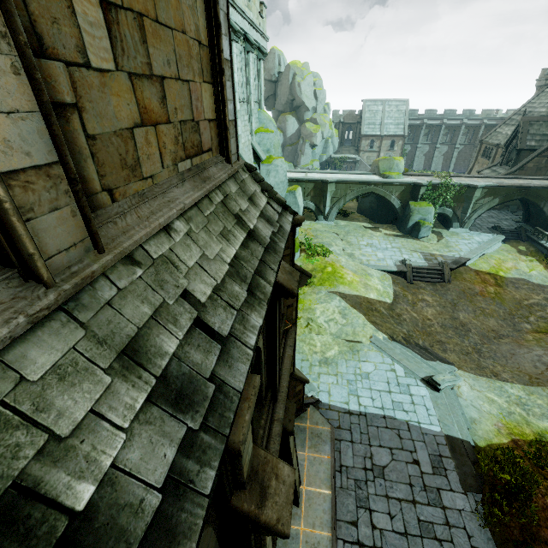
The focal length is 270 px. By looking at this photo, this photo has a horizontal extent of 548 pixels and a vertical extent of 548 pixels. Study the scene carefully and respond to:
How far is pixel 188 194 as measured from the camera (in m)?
3.76

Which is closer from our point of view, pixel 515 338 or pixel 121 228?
pixel 121 228

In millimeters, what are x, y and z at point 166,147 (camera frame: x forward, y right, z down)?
(3449, -1353, -1590)

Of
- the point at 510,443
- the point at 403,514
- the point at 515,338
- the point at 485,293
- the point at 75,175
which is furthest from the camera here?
the point at 485,293

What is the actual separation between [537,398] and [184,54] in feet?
63.7

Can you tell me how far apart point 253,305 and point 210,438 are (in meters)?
1.70

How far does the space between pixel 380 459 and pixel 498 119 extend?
69.3 m

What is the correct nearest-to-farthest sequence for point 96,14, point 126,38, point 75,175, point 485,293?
point 75,175 → point 96,14 → point 126,38 → point 485,293

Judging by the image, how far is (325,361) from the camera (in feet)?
48.5

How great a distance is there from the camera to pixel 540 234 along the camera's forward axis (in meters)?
28.7

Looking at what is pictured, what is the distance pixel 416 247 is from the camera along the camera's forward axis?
26.3 meters

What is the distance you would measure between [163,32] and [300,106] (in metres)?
59.4

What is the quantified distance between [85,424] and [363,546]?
36.2ft

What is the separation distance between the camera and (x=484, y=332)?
18.4 metres

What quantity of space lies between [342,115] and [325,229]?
40.2 metres

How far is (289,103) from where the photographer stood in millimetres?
54531

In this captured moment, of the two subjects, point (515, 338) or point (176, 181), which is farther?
point (515, 338)

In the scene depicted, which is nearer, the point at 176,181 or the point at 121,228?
the point at 121,228

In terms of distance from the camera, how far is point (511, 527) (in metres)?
8.76

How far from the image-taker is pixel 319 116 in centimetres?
5344

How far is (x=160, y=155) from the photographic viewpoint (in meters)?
3.34

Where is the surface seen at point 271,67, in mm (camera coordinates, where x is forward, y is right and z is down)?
(54594, -597, -41201)

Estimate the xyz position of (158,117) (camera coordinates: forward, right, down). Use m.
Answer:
(3.24, -1.36, -1.85)
